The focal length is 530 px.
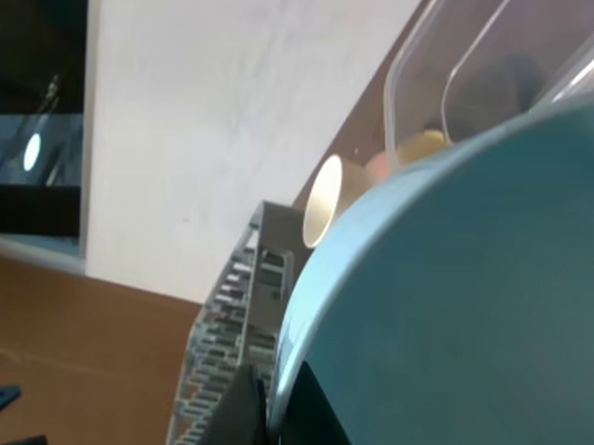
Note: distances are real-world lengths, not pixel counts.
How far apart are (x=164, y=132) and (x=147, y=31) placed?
0.18m

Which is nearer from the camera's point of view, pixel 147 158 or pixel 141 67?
pixel 141 67

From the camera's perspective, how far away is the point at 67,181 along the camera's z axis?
3.828 feet

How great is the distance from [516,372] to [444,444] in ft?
0.09

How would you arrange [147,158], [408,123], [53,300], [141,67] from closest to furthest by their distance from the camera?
[408,123] → [141,67] → [147,158] → [53,300]

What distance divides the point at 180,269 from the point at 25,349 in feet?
1.24

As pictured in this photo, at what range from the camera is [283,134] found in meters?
0.79

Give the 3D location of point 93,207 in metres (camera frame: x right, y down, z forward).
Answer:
(-0.396, -0.029, 1.007)

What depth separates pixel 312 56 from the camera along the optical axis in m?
0.67

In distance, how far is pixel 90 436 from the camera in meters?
1.07

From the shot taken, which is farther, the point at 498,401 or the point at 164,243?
the point at 164,243

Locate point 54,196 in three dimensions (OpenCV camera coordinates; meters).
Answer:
(-0.545, -0.059, 1.153)

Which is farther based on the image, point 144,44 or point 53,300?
point 53,300

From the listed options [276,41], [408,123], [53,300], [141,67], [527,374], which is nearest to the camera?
[527,374]

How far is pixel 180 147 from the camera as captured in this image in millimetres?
836

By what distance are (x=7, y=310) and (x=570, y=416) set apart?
1.24m

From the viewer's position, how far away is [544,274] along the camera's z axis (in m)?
0.14

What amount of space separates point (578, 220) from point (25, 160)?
4.136 ft

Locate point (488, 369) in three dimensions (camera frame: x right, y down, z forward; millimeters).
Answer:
(51, 39, 145)

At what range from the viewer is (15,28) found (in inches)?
37.99

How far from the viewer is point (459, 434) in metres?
0.15

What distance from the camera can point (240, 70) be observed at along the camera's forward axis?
70.0cm

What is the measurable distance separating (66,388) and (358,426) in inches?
44.56
